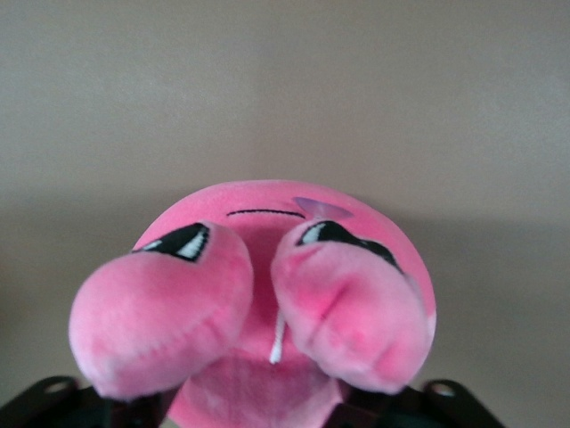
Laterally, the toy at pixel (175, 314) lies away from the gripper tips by 2.0 cm left.
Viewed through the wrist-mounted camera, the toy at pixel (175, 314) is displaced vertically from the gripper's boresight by 4.1 cm up.
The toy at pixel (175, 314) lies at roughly 9.4 cm from the camera.
